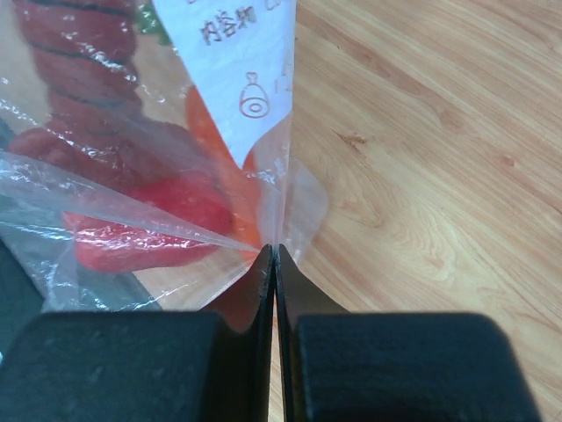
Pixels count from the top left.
- distance from camera to the surface at 361,154?
- 26.5 cm
- What distance is the surface at 360,357 from the camera at?
- 3.0 cm
- Estimate the real-world distance between the surface at 360,357 and the surface at 313,195.
- 23.9 cm
- Under 40 cm from the camera, the surface at 313,195? (yes/no)
- yes
- Find the depth of the surface at 429,116.
- 26.0 cm
- Measure the straight-line distance from the surface at 499,228 to the surface at 429,116.
- 9.6 cm
- What's the length of the vector from the surface at 319,181 to the surface at 361,154?
- 3.9 cm
